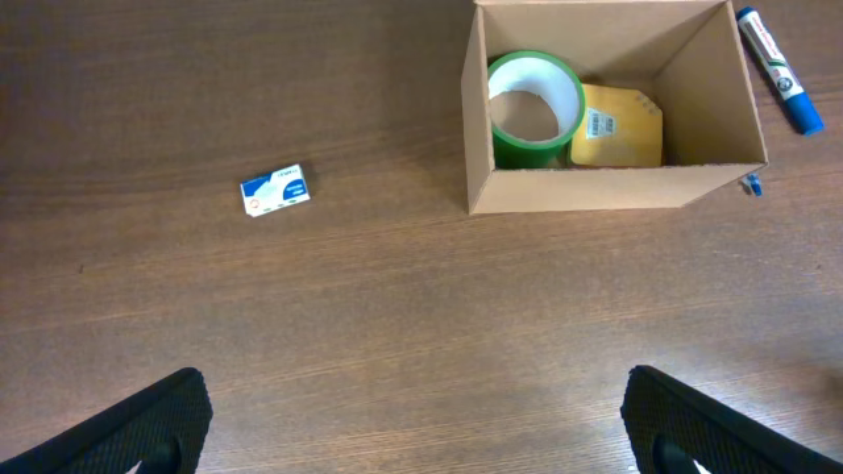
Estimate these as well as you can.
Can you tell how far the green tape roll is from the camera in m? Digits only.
0.375

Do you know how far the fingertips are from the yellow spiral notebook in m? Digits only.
0.354

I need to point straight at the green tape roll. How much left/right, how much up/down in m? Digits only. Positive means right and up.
0.093, 0.039

